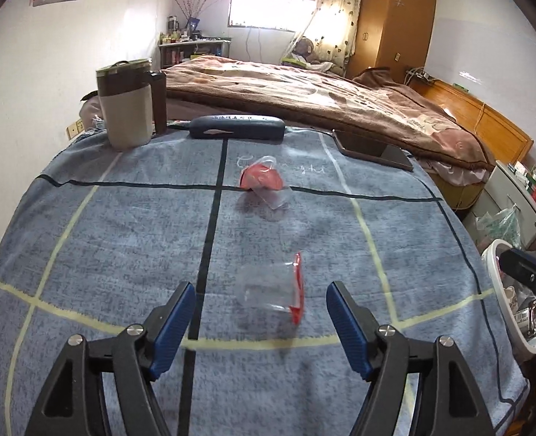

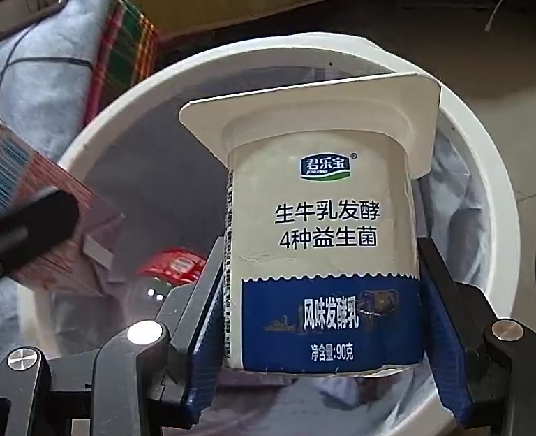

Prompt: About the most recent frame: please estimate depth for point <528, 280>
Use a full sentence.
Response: The picture puts point <528, 280> at a depth of 59cm.

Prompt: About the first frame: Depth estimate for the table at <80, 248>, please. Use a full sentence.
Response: Measured from the camera, the table at <80, 248> is 15cm away.

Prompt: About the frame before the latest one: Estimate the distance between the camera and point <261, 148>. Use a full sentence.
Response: Measured from the camera, point <261, 148> is 30cm away.

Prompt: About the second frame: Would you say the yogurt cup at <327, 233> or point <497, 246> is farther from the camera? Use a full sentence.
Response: Ranking the yogurt cup at <327, 233> and point <497, 246> by depth, the farther comes out as point <497, 246>.

